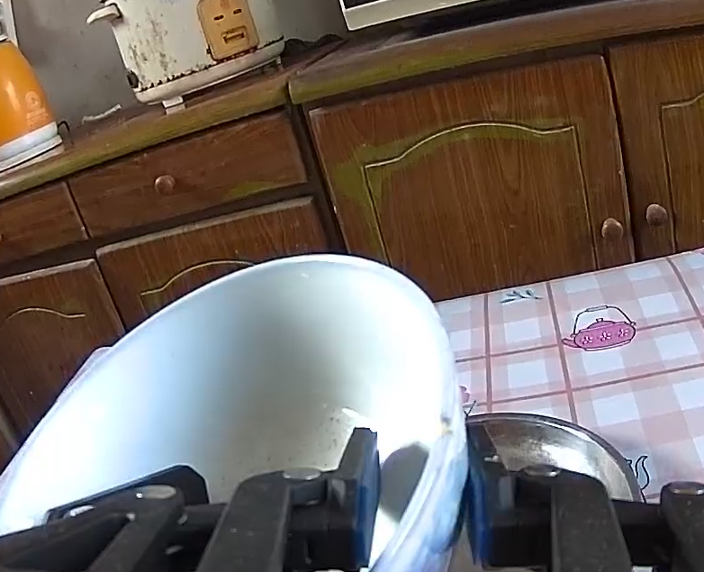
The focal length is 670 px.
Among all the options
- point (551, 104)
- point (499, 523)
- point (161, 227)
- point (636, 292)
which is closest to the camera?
point (499, 523)

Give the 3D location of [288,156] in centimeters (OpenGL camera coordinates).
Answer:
(-8.3, 16.6, -85.2)

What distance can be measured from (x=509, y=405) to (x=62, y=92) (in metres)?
1.28

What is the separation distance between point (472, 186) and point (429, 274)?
134 mm

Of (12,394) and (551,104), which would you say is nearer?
(551,104)

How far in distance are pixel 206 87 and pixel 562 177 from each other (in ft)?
1.84

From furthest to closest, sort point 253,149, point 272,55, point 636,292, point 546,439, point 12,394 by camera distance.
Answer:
point 12,394 → point 272,55 → point 253,149 → point 636,292 → point 546,439

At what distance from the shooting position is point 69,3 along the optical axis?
1.29m

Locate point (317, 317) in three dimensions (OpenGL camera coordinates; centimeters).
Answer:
(-0.9, -0.8, -16.6)

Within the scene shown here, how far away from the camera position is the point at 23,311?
41.50 inches

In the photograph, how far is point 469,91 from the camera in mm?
758

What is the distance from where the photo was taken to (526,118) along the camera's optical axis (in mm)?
757

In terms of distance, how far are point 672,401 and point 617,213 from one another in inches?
14.54

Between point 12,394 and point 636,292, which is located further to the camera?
point 12,394

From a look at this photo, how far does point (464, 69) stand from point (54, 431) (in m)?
0.69

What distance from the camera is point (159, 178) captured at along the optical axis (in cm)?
89.8

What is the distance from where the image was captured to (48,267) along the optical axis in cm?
100.7

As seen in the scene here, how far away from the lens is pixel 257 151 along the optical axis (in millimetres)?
856

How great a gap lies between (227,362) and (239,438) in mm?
20

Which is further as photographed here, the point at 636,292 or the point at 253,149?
the point at 253,149

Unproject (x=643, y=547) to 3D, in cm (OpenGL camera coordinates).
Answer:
(4.0, -3.6, -8.2)

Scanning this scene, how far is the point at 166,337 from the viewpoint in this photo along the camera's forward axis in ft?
0.58

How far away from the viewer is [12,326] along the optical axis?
3.532 ft
